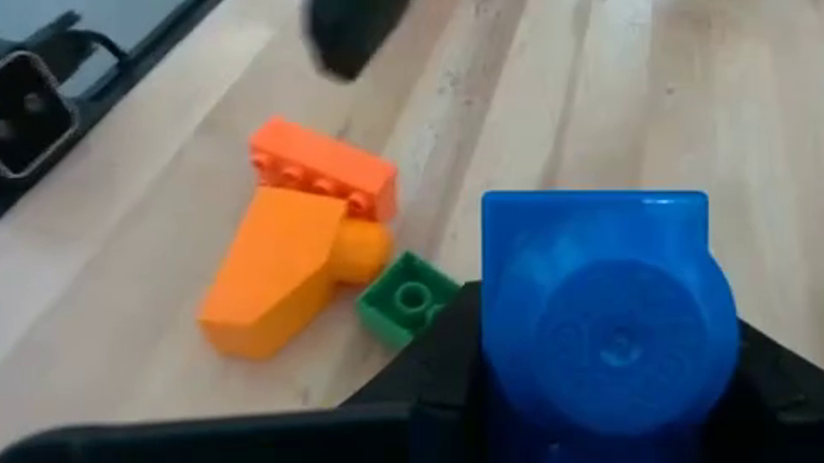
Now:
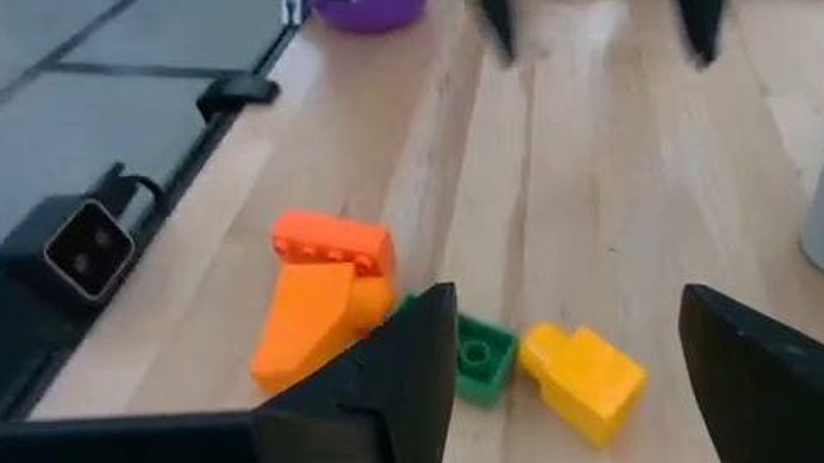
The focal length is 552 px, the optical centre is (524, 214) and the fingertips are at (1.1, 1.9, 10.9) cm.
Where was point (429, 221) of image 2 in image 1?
[443, 166]
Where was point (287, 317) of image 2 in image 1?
[254, 253]
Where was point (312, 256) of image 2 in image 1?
[297, 181]
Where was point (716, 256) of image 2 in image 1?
[763, 273]
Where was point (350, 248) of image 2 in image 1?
[344, 180]
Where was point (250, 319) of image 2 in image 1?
[208, 242]
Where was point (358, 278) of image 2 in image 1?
[349, 221]
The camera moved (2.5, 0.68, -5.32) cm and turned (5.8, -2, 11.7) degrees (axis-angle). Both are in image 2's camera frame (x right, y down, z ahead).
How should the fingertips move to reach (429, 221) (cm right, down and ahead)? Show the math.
Same point in image 1: (443, 166)
Lens distortion: small
Without the rotation = (443, 166) rotated by (-5.8, 2, -11.7) degrees = (460, 237)
Disparity in x = 460 − 429 = 31 px
Pixels from centre = 460 − 524 = -64 px
Depth = (focal length × move right − pixels from centre × move ahead) ÷ disparity = (552 × 2.5 − (-64) × (-5.32)) ÷ 31 = (1380 − 340.48) ÷ 31 = 1039.52 ÷ 31 = 33.5 cm
Right of the camera = (x − centre x) × depth ÷ focal length = (429 − 524) × 33.5 ÷ 552 = -5.8 cm
Down from the camera = (y − centre y) × depth ÷ focal length = (221 − 214) × 33.5 ÷ 552 = 0.4 cm
Offset = (right, down, depth) − fingertips = (-5.8, 0.4, 33.5) − (1.1, 1.9, 10.9) = (-6.9, -1.5, 22.6) cm
If I closed now, would that point be between the fingertips? no
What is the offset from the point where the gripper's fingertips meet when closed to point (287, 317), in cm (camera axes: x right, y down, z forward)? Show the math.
Same point in image 1: (254, 253)
Lens distortion: small
Without the rotation = (254, 253) rotated by (-5.8, 2, -11.7) degrees = (292, 361)
Disparity in y = 361 − 317 = 44 px
Pixels from centre = 361 − 214 = 147 px
Depth = (focal length × move down − pixels from centre × move ahead) ÷ disparity = (552 × 0.68 − 147 × (-5.32)) ÷ 44 = (375.36 − (-782.04)) ÷ 44 = 1157.4 ÷ 44 = 26.3 cm
Right of the camera = (x − centre x) × depth ÷ focal length = (287 − 524) × 26.3 ÷ 552 = -11.3 cm
Down from the camera = (y − centre y) × depth ÷ focal length = (317 − 214) × 26.3 ÷ 552 = 4.9 cm
Offset = (right, down, depth) − fingertips = (-11.3, 4.9, 26.3) − (1.1, 1.9, 10.9) = (-12.4, 3.0, 15.4) cm
If I closed now, would that point be between the fingertips? no
